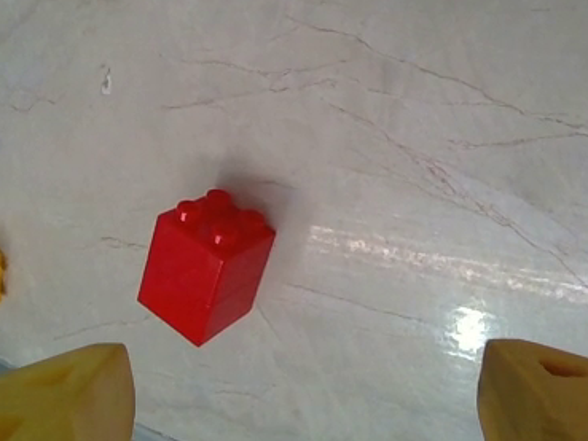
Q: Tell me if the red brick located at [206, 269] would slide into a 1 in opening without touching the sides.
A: no
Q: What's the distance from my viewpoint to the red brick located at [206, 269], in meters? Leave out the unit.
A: 0.211
